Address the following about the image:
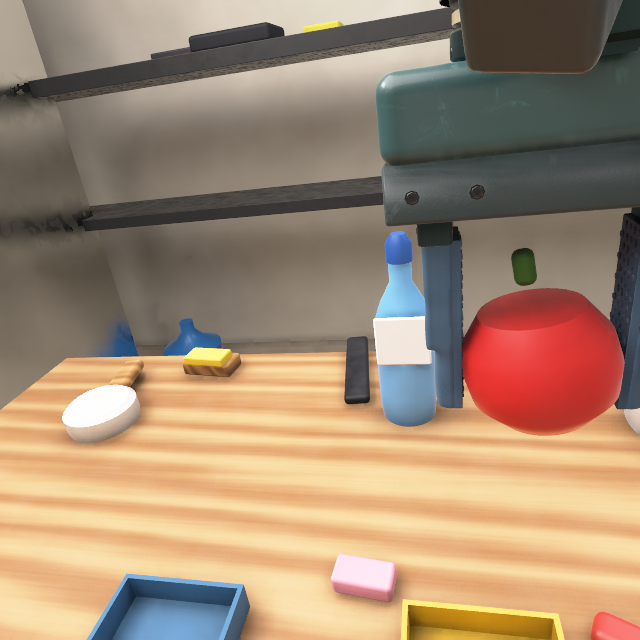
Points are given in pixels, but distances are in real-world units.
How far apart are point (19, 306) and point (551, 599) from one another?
1.59 m

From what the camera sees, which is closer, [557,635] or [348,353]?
[557,635]

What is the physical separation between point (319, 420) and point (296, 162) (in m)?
1.68

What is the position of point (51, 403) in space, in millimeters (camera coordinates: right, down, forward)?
(-424, 132, 775)

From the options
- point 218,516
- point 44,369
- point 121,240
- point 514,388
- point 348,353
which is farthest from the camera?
point 121,240

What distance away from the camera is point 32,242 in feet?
5.12

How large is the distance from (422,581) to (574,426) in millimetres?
300

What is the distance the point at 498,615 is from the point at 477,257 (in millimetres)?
1927

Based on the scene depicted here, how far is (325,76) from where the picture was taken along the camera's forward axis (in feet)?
6.37

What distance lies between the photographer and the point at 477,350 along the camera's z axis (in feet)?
0.62

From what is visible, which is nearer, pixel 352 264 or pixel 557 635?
pixel 557 635

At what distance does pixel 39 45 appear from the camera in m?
2.10

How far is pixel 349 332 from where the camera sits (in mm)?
2421

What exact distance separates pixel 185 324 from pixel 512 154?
6.823 ft

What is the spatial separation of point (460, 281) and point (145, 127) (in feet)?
7.56

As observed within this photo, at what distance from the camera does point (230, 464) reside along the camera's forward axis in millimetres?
587

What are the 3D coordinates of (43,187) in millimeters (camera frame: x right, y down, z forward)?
(-908, -435, 1613)

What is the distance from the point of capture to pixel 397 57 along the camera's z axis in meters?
1.86

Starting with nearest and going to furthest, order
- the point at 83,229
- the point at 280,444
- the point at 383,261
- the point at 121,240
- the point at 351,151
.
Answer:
1. the point at 280,444
2. the point at 83,229
3. the point at 351,151
4. the point at 383,261
5. the point at 121,240

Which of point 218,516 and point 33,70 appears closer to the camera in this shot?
point 218,516

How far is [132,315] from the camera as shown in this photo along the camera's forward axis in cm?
262.8

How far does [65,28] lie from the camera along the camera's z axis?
2.05 meters

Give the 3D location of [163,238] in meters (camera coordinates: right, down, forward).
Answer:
(-0.762, -0.397, 2.391)
